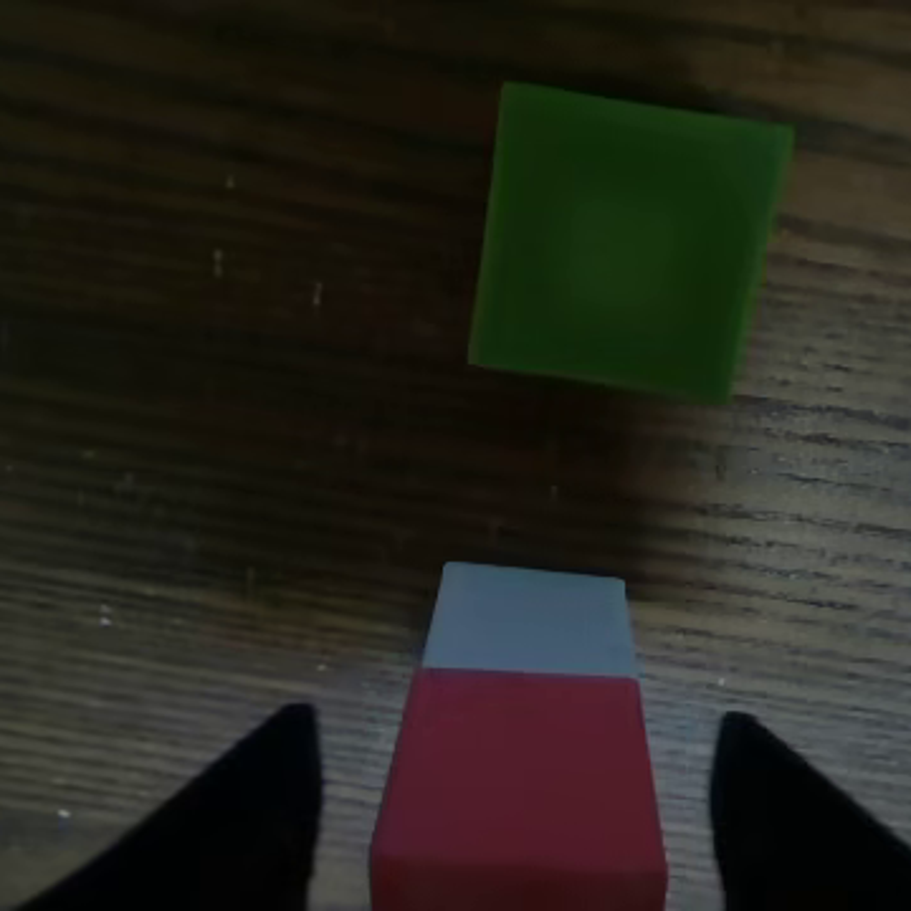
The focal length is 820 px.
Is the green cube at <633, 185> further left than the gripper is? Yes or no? no
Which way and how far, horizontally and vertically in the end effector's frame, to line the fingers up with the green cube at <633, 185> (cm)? right by 1.1, up by 6.4
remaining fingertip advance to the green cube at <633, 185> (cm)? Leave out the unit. 0.6
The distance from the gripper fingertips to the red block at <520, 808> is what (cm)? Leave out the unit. 2.6
